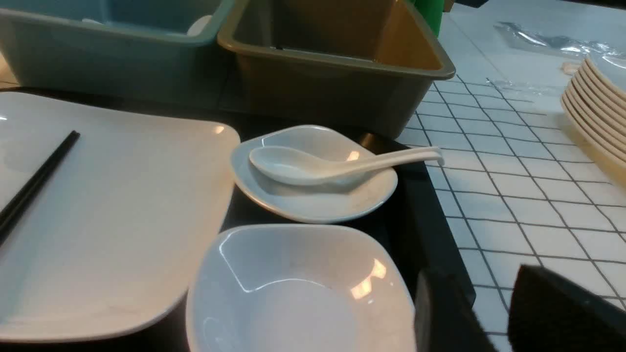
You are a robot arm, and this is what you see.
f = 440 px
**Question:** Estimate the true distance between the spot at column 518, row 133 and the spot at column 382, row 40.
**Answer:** ~0.233 m

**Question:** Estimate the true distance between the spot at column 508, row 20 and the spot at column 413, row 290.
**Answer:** ~0.852 m

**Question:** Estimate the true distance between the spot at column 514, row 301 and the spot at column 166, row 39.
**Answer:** ~0.372 m

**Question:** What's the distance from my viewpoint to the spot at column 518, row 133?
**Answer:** ~0.494 m

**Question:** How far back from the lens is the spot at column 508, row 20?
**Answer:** ~0.942 m

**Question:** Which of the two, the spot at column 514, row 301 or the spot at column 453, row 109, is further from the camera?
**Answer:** the spot at column 453, row 109

